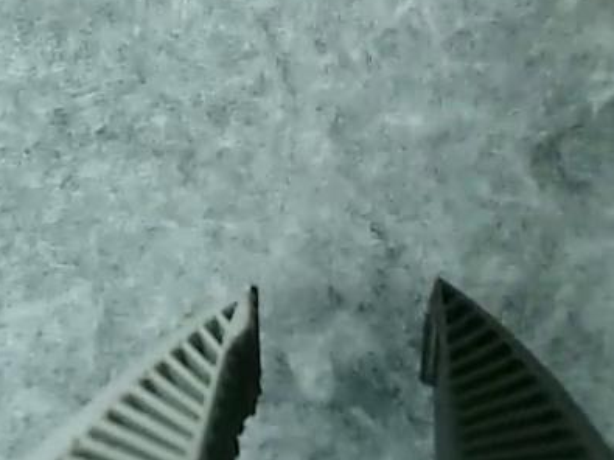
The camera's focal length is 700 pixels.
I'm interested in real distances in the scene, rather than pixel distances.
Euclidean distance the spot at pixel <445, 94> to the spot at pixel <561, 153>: 3 cm.
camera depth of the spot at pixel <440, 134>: 15 cm.
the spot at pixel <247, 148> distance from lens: 15 cm.
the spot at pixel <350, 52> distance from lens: 16 cm.
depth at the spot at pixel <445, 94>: 15 cm.
